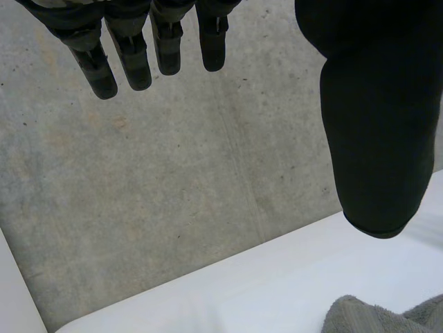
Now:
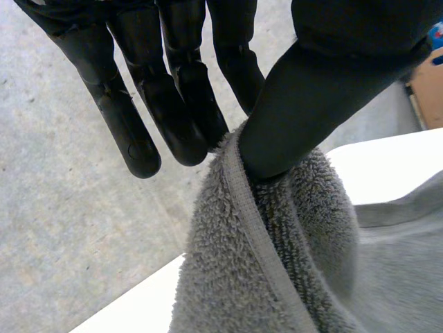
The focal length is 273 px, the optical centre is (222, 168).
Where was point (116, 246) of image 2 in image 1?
[205, 223]
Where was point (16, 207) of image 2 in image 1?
[131, 171]
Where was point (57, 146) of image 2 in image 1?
[171, 123]
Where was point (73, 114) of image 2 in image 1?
[188, 94]
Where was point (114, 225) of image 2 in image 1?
[207, 203]
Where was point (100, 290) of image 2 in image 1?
[186, 258]
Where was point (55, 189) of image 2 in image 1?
[163, 162]
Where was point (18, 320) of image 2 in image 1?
[121, 265]
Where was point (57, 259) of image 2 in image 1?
[156, 223]
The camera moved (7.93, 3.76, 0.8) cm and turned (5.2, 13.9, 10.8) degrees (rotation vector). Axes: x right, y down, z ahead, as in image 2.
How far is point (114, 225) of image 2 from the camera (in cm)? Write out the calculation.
Match in image 1: (207, 203)
Lens distortion: small
Without the rotation = (207, 203) rotated by (-5.2, -13.9, -10.8) degrees = (148, 239)
Shift in x = 148 - 114 = 34 px
Pixels from centre = 148 - 222 = -74 px
Depth = (focal length * move right - pixels from centre * move ahead) / shift = (273 * 7.93 - (-74) * 0.8) / 34 = (2164.89 - (-59.2)) / 34 = 2224.09 / 34 = 65.4 cm
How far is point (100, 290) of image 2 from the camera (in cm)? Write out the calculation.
Match in image 1: (186, 258)
Lens distortion: small
Without the rotation = (186, 258) rotated by (-5.2, -13.9, -10.8) degrees = (135, 305)
Shift in x = 135 - 100 = 35 px
Pixels from centre = 135 - 222 = -87 px
Depth = (focal length * move right - pixels from centre * move ahead) / shift = (273 * 7.93 - (-87) * 0.8) / 35 = (2164.89 - (-69.6)) / 35 = 2234.49 / 35 = 63.8 cm
